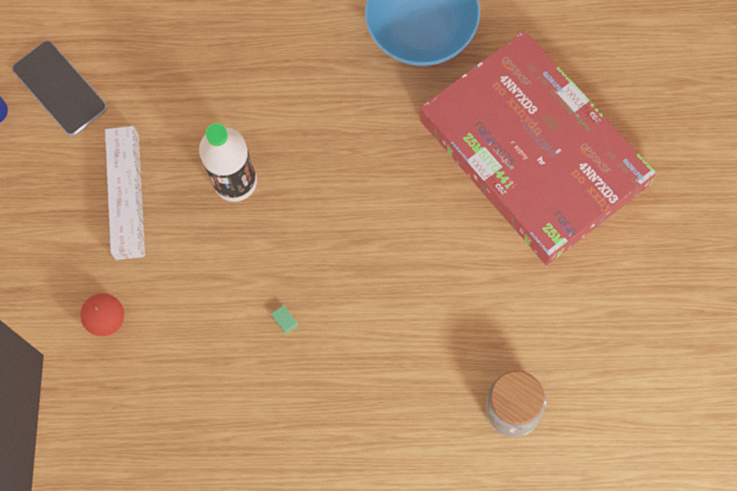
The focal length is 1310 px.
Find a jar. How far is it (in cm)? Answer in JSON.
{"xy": [515, 403], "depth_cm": 177.2}
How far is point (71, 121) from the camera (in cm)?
202.3
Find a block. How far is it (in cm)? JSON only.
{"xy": [284, 319], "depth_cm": 190.5}
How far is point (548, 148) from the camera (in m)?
1.928
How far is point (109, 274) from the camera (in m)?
1.954
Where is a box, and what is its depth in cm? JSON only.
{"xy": [536, 146], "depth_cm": 192.9}
